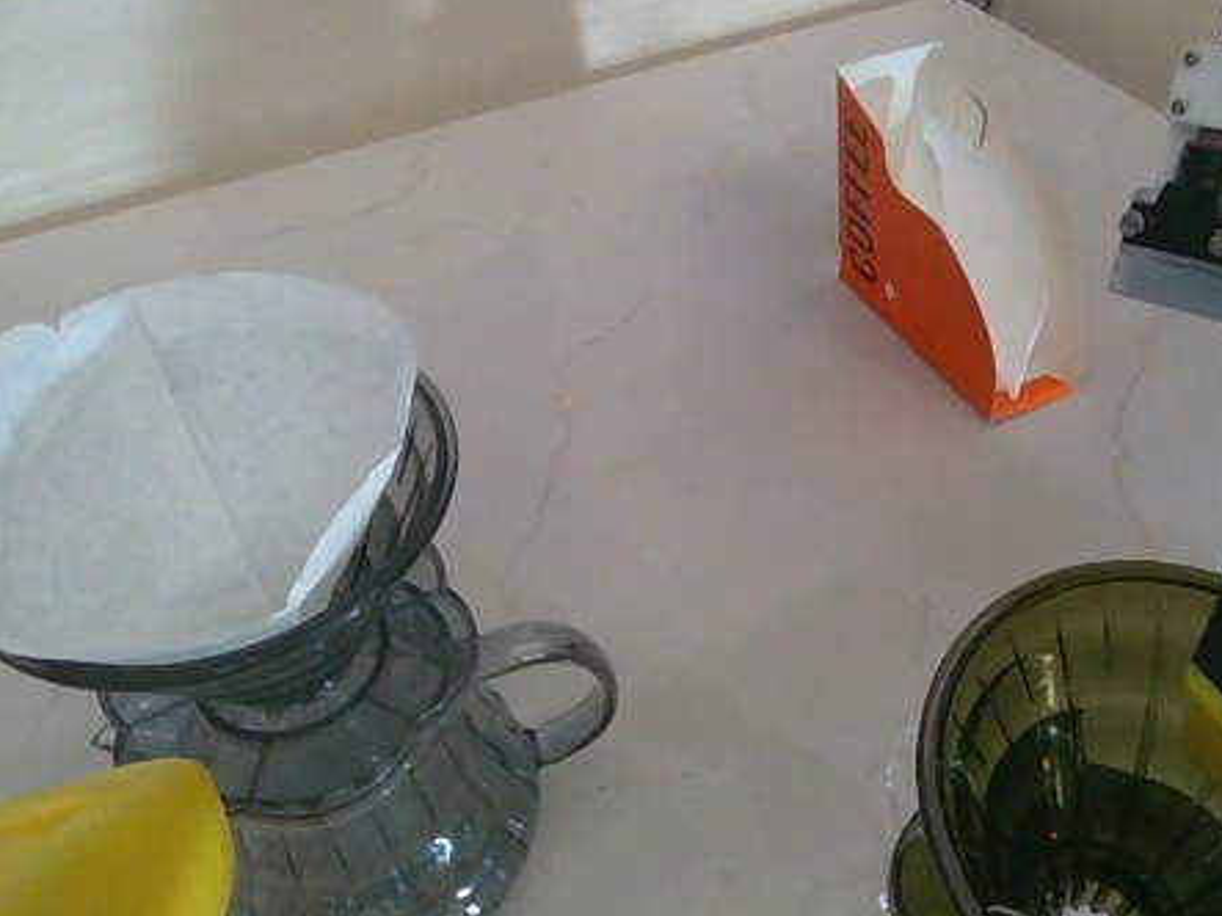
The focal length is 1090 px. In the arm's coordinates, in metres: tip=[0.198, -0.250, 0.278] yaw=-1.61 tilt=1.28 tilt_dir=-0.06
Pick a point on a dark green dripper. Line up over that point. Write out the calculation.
Dark green dripper: pixel (1121, 812)
Spot straight below the gripper: below the picture
Offset right in the picture ≈ 0.098 m
Offset up in the picture ≈ 0.082 m
Picture right, in the arm's axes = (cos(yaw), sin(yaw)) = (cos(-1.61), sin(-1.61)) = (-0.039, -0.999)
Picture up, in the arm's axes = (-sin(yaw), cos(yaw)) = (0.999, -0.039)
Move = offset right × picture right + offset up × picture up = 0.098 × (-0.039, -0.999) + 0.082 × (0.999, -0.039) = (0.078, -0.101) m
Target = tip + move = (0.198, -0.250) + (0.078, -0.101) = (0.276, -0.351) m
Distance to move = √(0.078² + (-0.101)²) = 0.128 m
Lined up before moving (within 0.02 m)? 0.128 ≥ 0.02, so no
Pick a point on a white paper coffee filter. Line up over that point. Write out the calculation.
White paper coffee filter: pixel (169, 453)
Spot straight below the gripper: below the picture
Offset right in the picture ≈ -0.136 m
Offset up in the picture ≈ 0.140 m
Picture right, in the arm's axes = (cos(yaw), sin(yaw)) = (cos(-1.61), sin(-1.61)) = (-0.039, -0.999)
Picture up, in the arm's axes = (-sin(yaw), cos(yaw)) = (0.999, -0.039)
Move = offset right × picture right + offset up × picture up = -0.136 × (-0.039, -0.999) + 0.140 × (0.999, -0.039) = (0.145, 0.130) m
Target = tip + move = (0.198, -0.250) + (0.145, 0.130) = (0.343, -0.120) m
Distance to move = √(0.145² + 0.130²) = 0.195 m
Lined up before moving (within 0.02 m)? 0.195 ≥ 0.02, so no
